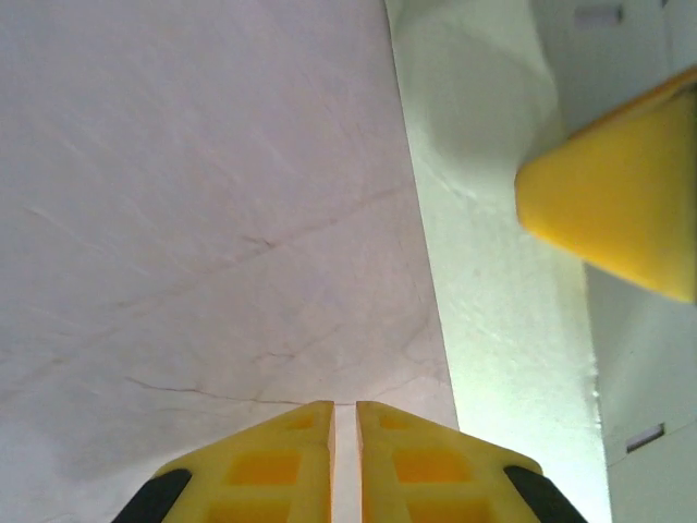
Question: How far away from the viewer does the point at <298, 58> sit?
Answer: approximately 105 mm

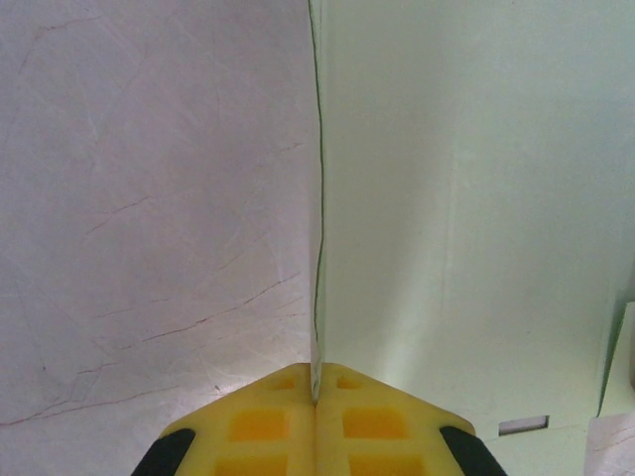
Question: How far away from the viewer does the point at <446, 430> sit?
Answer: approximately 62 mm

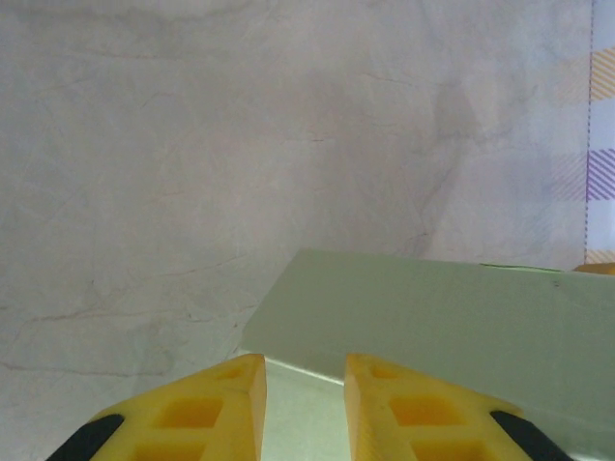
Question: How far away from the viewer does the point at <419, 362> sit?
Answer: approximately 98 mm

